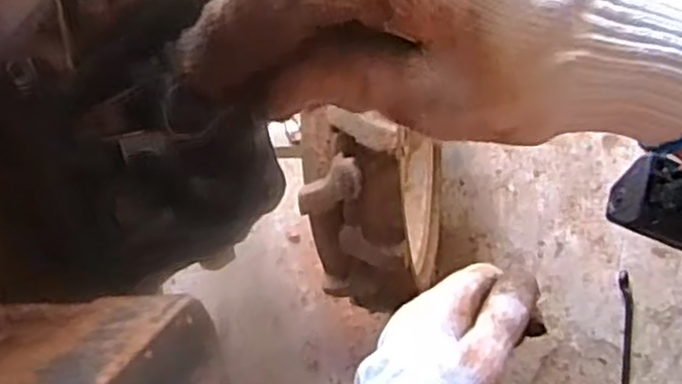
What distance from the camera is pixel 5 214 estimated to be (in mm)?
257

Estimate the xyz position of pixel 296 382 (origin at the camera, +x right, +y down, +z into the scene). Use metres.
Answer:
(-0.048, 0.216, 0.822)

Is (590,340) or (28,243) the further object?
(590,340)

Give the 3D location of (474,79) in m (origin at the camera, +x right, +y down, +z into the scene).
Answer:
(0.041, -0.034, 0.217)

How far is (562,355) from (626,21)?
0.636m

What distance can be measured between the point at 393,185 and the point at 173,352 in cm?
39.0

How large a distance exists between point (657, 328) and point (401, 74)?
0.667 meters

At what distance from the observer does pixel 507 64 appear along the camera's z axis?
0.697 feet

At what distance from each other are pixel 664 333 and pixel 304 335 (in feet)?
1.349

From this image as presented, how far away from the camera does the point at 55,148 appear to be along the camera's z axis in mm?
251

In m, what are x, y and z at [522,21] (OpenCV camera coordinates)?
(0.053, -0.050, 0.206)

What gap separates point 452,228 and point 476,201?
0.046 meters

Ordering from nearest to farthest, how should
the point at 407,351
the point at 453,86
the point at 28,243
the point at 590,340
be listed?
the point at 453,86, the point at 28,243, the point at 407,351, the point at 590,340

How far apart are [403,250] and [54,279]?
336mm

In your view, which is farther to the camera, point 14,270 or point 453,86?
point 14,270

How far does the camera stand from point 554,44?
0.211m

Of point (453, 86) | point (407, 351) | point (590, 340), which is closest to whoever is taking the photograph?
point (453, 86)

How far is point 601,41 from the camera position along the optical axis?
0.214m

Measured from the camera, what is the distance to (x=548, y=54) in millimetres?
212

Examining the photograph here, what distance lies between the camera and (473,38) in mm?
209

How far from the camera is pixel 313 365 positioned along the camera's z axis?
820 millimetres

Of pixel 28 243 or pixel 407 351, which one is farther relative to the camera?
pixel 407 351

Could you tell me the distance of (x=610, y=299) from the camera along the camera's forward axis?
0.784 metres
